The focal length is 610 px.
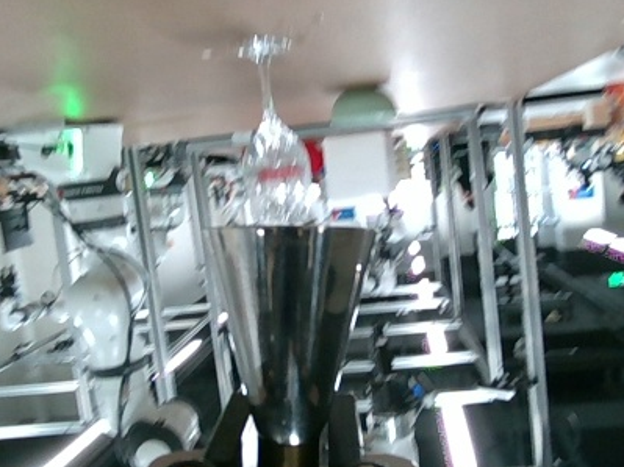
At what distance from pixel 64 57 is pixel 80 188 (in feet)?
1.95

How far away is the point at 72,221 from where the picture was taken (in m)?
1.18

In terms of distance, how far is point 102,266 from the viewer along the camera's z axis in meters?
1.18

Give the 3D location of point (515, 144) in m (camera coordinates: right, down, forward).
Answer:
(0.610, -0.268, 1.793)

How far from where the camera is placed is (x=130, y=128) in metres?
1.39

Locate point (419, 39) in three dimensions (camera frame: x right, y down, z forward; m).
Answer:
(0.134, -0.240, 0.741)

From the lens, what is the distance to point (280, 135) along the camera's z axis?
680mm

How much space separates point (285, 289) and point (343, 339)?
0.062 feet

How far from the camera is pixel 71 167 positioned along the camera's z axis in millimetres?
1165

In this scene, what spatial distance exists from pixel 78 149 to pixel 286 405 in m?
1.12

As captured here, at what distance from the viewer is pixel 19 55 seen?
0.60m

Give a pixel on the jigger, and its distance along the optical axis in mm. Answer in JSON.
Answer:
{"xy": [291, 308], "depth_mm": 125}

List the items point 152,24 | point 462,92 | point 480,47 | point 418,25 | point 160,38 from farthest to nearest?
point 462,92
point 480,47
point 418,25
point 160,38
point 152,24

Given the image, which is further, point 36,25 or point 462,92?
point 462,92

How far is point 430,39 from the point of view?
2.454 feet

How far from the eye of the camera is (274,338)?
12.7cm

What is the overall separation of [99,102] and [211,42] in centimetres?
38.2

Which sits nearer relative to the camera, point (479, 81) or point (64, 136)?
point (64, 136)

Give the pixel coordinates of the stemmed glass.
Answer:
(269,144)
